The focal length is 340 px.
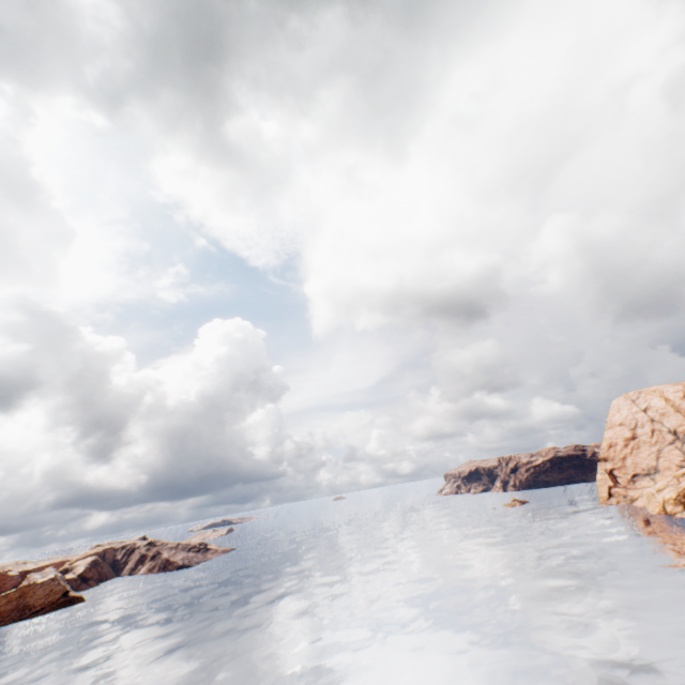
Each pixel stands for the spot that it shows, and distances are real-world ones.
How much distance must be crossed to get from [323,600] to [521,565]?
32696 mm

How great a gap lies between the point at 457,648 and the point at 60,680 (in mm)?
50225

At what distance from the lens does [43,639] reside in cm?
6206

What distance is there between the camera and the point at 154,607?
70062mm

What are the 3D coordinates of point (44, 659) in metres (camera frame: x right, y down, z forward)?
(-45.23, 48.15, 51.97)

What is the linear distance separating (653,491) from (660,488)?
1.74 meters

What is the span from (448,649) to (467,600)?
42.0ft

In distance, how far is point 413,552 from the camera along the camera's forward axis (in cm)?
7656

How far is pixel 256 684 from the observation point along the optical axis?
114 ft

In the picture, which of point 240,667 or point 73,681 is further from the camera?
point 73,681

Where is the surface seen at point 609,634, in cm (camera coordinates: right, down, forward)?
(2529, 2762, 3244)

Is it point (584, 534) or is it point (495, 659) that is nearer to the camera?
point (495, 659)

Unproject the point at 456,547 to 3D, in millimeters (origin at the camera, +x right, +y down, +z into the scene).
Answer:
(24753, 44509, 74375)

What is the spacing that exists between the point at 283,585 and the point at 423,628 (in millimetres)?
39054

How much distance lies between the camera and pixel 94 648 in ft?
174

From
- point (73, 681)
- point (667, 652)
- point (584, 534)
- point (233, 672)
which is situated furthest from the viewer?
point (584, 534)

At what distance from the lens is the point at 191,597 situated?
72438mm

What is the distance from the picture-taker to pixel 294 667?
120 ft

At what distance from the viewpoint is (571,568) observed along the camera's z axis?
5038 cm

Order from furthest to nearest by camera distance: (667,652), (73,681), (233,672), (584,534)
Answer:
(584,534) → (73,681) → (233,672) → (667,652)

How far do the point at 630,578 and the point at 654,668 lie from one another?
2118 centimetres

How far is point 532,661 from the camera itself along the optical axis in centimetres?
3036

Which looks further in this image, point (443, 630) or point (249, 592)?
point (249, 592)
